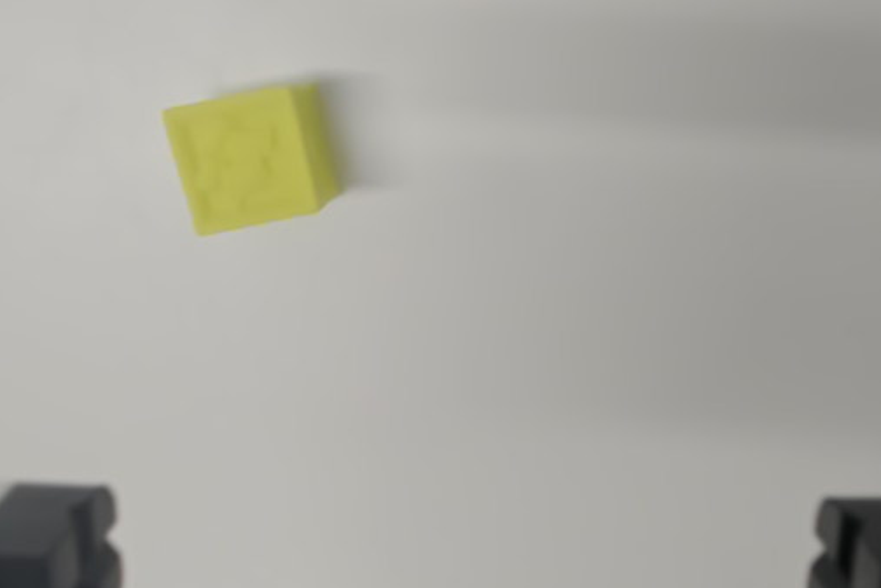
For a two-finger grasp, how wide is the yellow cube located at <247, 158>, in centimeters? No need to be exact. About 7 cm across.
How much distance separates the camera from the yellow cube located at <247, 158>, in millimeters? Around 373 mm.
